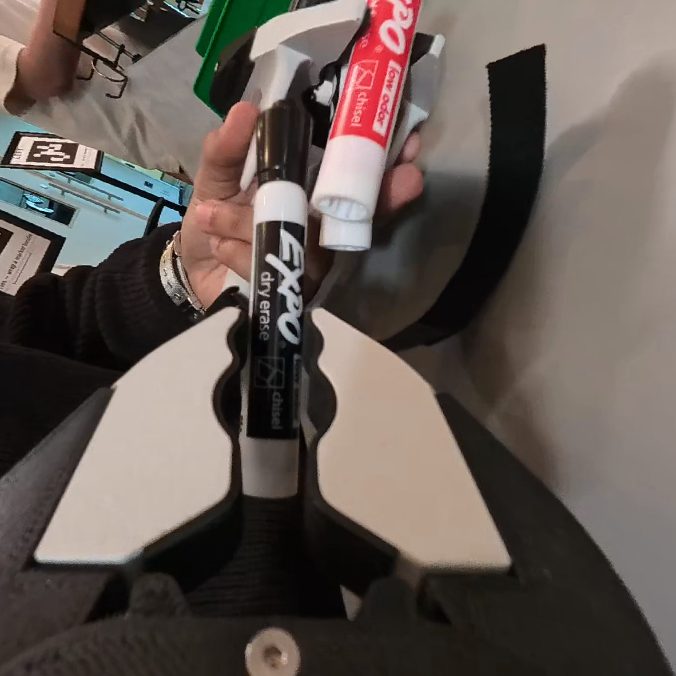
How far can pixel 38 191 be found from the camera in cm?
439.3

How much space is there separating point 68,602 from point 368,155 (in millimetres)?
123

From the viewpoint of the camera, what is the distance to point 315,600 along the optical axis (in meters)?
0.204

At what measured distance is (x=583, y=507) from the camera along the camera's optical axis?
0.130 m

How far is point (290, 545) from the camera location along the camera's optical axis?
8.58 inches

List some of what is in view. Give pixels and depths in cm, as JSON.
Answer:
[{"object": "red marker", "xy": [381, 29], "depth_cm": 13.6}]

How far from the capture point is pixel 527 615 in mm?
63

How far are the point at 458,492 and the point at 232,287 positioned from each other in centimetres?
16.8

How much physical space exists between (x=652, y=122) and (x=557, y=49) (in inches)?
2.49

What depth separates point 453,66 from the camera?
0.810 ft

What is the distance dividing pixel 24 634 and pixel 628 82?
20.5 cm

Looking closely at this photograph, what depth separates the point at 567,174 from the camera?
0.551 ft

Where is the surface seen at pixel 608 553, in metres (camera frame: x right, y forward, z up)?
(0.064, 0.122, -0.052)

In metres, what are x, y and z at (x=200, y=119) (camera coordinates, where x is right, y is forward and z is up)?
(-0.232, 0.733, 0.358)

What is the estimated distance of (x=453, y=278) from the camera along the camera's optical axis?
18.9cm
